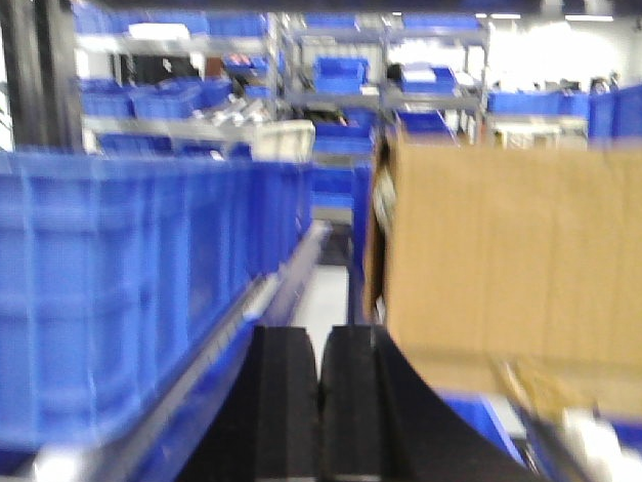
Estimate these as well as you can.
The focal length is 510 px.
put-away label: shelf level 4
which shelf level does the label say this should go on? level 4
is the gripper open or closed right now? it looks closed
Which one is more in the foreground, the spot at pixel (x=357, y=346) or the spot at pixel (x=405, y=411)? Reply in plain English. That would be the spot at pixel (x=405, y=411).
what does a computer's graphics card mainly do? renders images for the display
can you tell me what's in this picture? a dark gripper points toward shelving, with big blue plastic bins on the left, a brown cardboard box on the right and more blue containers in the blurry background.
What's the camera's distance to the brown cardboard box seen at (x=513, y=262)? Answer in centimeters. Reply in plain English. It's about 36.2 cm away.
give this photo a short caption gripper facing blue bins and a cardboard box
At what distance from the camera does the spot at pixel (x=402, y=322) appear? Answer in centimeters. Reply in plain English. 37.4 cm or so.
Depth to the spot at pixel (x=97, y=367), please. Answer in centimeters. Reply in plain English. Estimated at 29.9 cm.
